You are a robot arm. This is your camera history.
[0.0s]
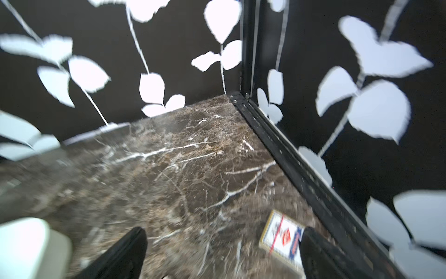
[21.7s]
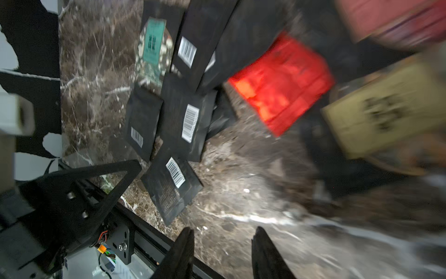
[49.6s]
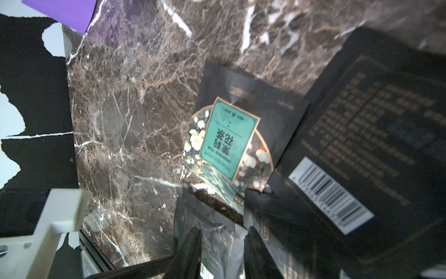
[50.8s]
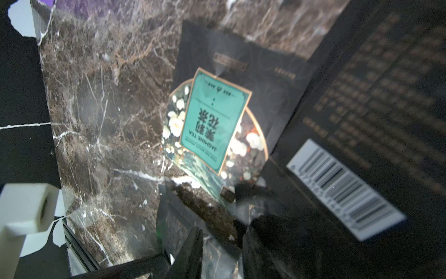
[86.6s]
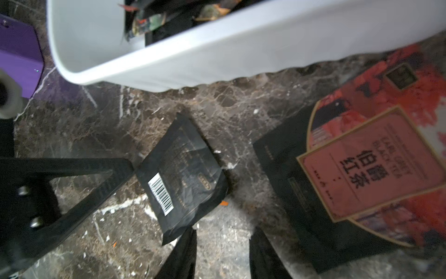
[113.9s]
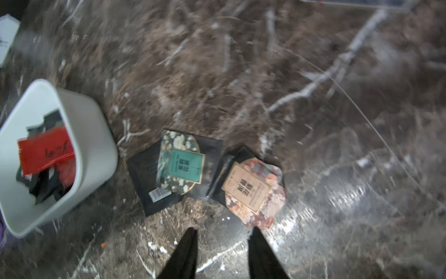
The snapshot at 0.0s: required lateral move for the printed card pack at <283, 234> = Right.
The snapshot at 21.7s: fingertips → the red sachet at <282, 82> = 10.6 centimetres.
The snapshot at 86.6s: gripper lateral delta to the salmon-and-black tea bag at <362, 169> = 7.4 centimetres right.
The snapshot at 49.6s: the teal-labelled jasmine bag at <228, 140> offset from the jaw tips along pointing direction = 4.0 centimetres.
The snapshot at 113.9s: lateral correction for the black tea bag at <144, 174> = Left.
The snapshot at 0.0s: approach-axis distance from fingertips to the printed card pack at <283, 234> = 9.7 centimetres.
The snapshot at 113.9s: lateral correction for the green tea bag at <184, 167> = 5.1 centimetres left.
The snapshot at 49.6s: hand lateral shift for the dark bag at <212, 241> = 0.8 centimetres left.
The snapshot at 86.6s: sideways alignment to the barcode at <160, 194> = 5.8 centimetres left.
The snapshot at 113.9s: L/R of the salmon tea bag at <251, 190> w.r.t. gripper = Right.
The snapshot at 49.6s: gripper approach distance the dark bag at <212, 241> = 2.3 centimetres.
